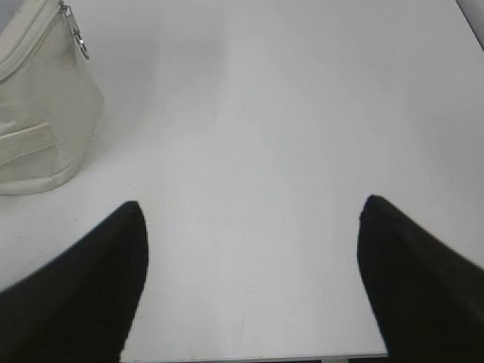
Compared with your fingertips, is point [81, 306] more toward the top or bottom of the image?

Point [81, 306] is closer to the bottom edge than the fingertips.

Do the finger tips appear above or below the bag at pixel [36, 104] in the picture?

In the picture, the finger tips are below the bag at pixel [36, 104].

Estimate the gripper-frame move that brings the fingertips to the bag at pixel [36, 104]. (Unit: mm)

It's 153 millimeters to the left, 21 millimeters down and 186 millimeters forward in the gripper's frame.

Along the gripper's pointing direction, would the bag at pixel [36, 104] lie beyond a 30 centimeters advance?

no

